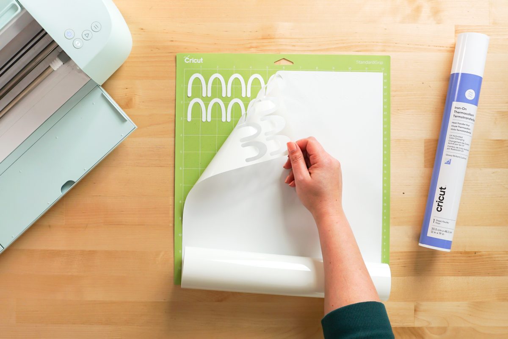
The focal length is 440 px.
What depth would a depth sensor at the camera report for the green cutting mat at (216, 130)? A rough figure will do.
68 centimeters
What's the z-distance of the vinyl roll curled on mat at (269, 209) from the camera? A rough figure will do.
67 centimeters
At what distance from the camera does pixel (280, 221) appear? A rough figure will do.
67 centimeters
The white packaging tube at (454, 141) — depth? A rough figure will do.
65 centimeters
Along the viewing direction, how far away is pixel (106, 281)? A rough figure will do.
67 centimeters
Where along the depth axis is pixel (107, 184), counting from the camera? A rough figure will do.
67 centimeters
